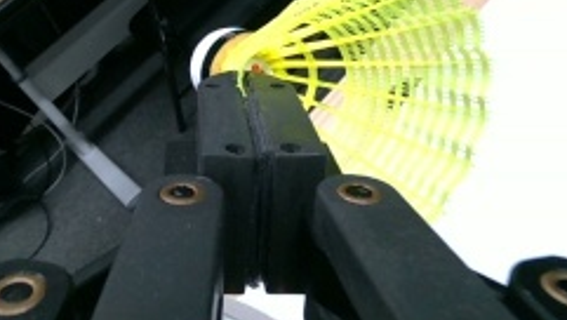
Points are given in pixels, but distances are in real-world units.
As the crow flies, pixel x=151, y=109 to pixel x=111, y=34 is 0.303 meters.
The straight-line distance between pixel x=12, y=118 and pixel x=565, y=224 is 1.852 meters.
The camera depth at pixel x=12, y=118 is 1.783 meters.
Measured from the camera, pixel x=558, y=278 is 0.069 meters away.
Looking through the camera, pixel x=565, y=224 is about 0.388 meters away.
Subtracting the depth of pixel x=547, y=158 from that of pixel x=111, y=34 gives 1.181 meters.
The camera is separated from pixel x=151, y=109 by 1.767 meters.
The direct distance between pixel x=532, y=285 and pixel x=558, y=278 works out to 0.004 meters.
